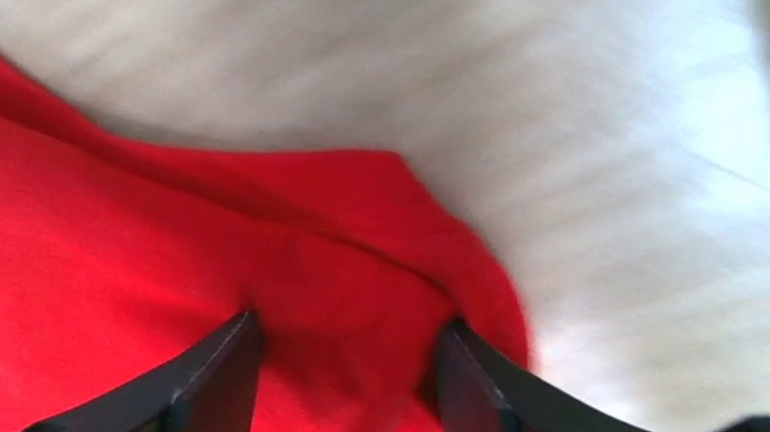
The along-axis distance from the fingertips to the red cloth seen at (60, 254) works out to 2 centimeters.
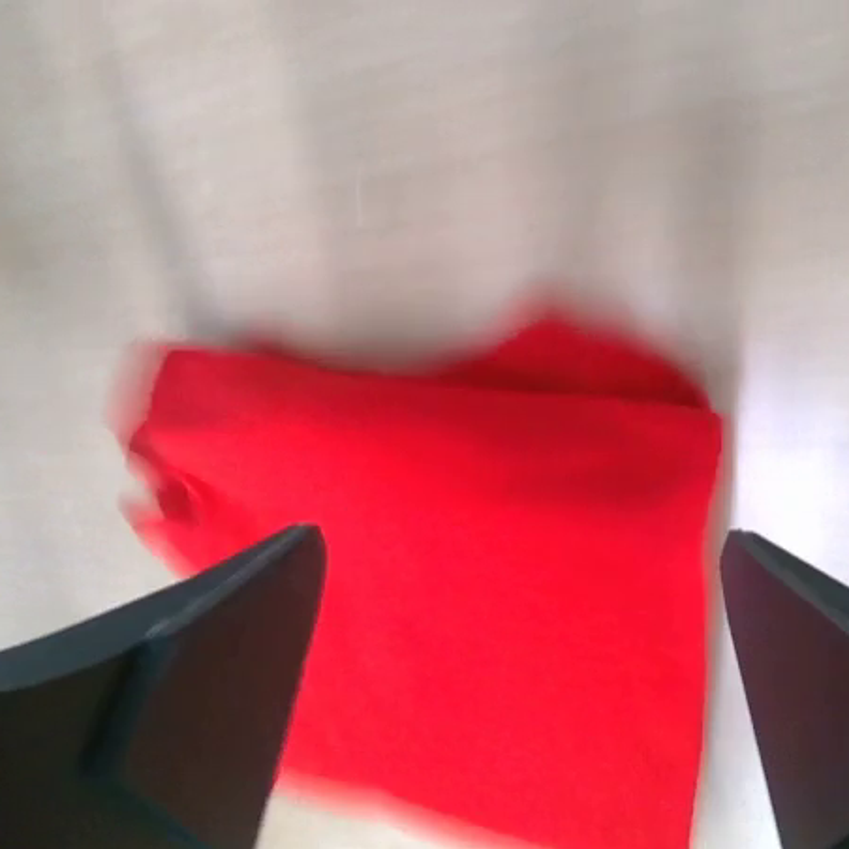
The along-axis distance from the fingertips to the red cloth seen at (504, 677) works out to 4 centimeters.
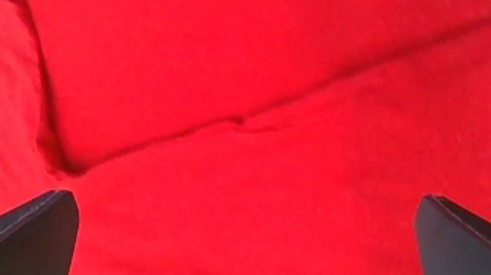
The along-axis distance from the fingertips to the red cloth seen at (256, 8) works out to 17 centimeters.
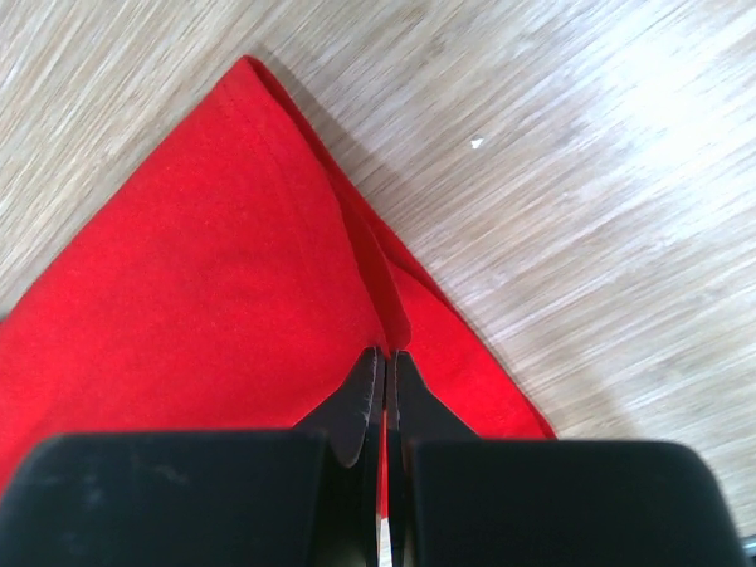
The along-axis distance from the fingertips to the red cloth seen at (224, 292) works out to 7 centimeters.
